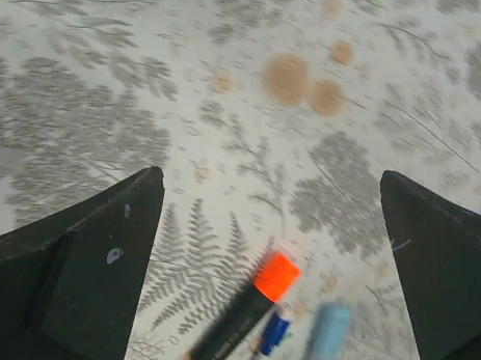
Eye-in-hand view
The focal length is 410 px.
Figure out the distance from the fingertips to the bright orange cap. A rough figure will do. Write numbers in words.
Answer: nineteen centimetres
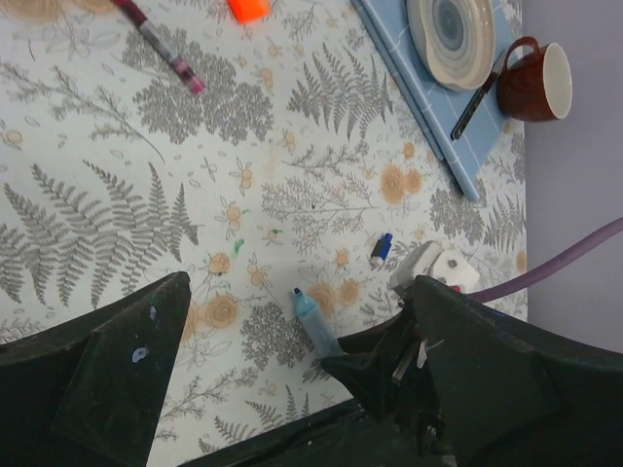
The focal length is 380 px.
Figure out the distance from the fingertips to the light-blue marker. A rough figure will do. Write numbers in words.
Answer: twenty-two centimetres
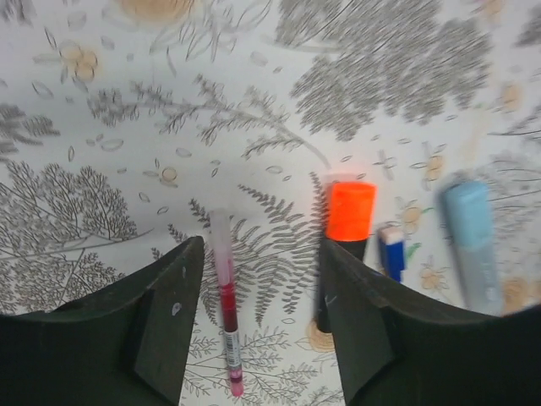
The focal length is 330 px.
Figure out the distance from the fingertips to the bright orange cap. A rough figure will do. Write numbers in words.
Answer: seven centimetres
